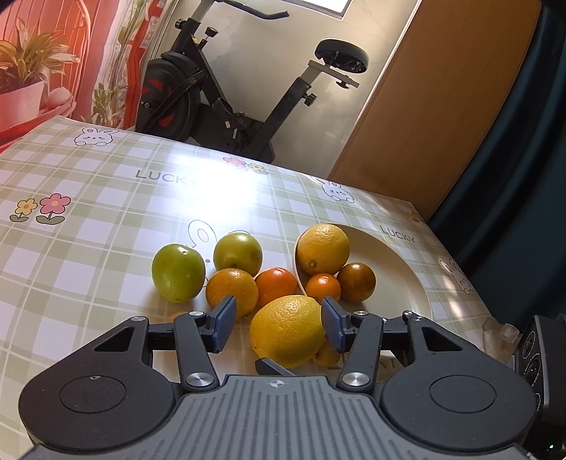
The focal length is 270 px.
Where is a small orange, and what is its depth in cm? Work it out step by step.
Position in the image: (323, 285)
Edge pixels: (305, 291), (340, 284)
Span in the image = sqrt((340 - 305)**2 + (291 - 284)**2) = 36 px
True span ~ 3.4 cm
Distance from the camera = focal length * true span / span in the image = 270 * 3.4 / 36 = 25.5 cm
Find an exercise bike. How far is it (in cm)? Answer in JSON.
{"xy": [172, 110], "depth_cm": 101.0}
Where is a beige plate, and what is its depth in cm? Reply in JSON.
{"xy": [399, 291], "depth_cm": 32.2}
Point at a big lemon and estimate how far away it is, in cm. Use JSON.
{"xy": [286, 331], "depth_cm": 16.8}
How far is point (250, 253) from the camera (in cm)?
22.8
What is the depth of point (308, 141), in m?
1.336
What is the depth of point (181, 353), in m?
0.072
